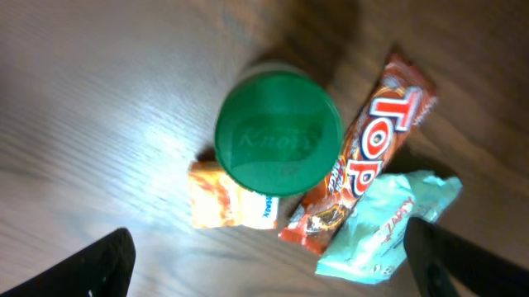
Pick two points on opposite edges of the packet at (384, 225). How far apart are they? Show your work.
True size ≈ 12.0 cm
Edges: (342, 277), (429, 171)
Size in the image = √((429 − 342)² + (277 − 171)²) = 137 px
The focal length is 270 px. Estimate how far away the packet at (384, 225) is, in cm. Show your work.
Distance = focal length × true size ÷ size in the image = 270 × 12.0 ÷ 137 = 23.6 cm
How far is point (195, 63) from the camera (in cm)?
20.0
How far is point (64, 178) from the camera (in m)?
0.235
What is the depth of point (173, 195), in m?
0.243
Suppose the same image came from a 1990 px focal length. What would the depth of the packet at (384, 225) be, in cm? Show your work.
Distance = focal length × true size ÷ size in the image = 1990 × 12.0 ÷ 137 = 174.3 cm
